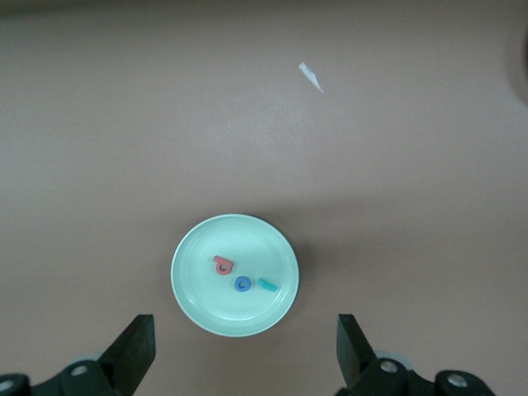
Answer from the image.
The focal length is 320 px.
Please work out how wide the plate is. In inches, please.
My estimate is 7.8 inches.
